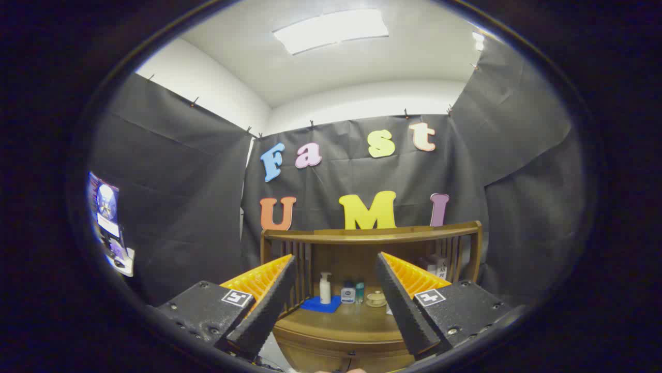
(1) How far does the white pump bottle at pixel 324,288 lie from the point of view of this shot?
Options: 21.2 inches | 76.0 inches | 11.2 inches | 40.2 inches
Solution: 21.2 inches
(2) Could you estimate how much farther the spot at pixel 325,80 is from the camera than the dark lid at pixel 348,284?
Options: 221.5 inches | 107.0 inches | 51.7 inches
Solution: 51.7 inches
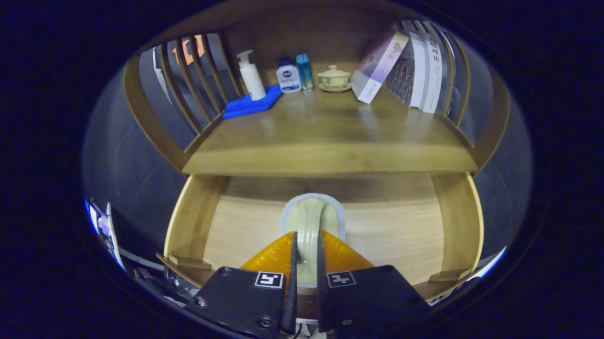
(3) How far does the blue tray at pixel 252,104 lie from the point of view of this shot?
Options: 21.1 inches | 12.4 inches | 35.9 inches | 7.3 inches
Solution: 12.4 inches
